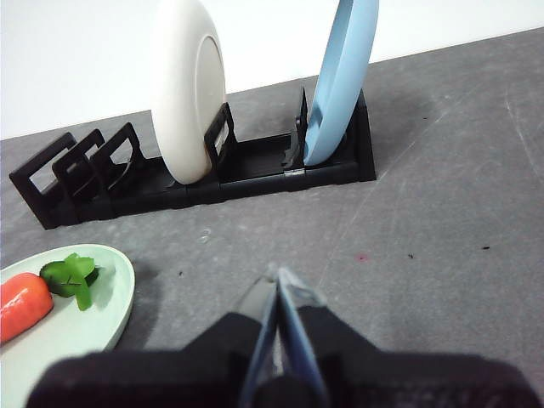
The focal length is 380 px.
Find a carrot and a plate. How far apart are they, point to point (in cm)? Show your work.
Carrot: pixel (25, 301), depth ≈ 31.0 cm
Plate: pixel (69, 331), depth ≈ 30.9 cm
Gap in the image plane ≈ 4.3 cm
Depth gap = 31.0 − 30.9 = 0.1 cm
Total distance = √(gap in the image plane² + depth gap²) = √(4.3² + 0.1²) = 4.3 cm
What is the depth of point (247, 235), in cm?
36.1
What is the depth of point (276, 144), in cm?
49.4
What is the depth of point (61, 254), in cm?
36.6
